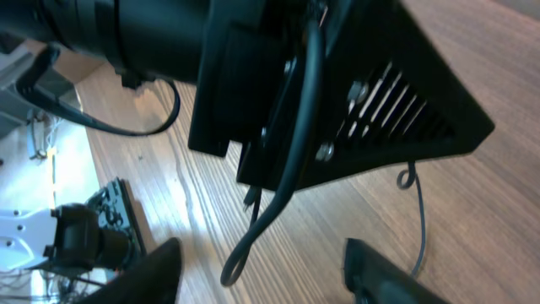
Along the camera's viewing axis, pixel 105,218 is 49.5 centimetres out.
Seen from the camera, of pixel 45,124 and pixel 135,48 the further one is pixel 45,124.
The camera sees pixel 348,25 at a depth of 6.7 centimetres.
